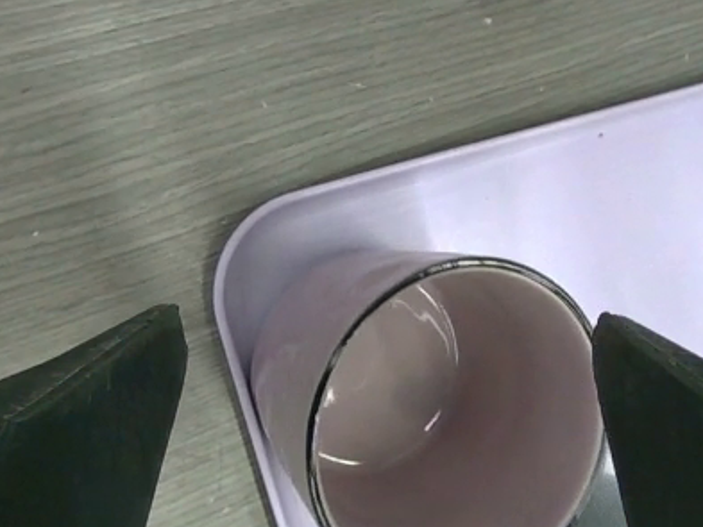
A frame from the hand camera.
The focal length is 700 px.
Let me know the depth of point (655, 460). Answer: 11.1 cm
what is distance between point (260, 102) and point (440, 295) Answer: 9.3 cm
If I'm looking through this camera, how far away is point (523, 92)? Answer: 27.7 cm
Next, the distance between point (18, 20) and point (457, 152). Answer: 14.9 cm
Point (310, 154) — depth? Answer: 25.0 cm
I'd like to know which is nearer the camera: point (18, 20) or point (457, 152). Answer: point (18, 20)
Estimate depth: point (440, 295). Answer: 25.4 cm
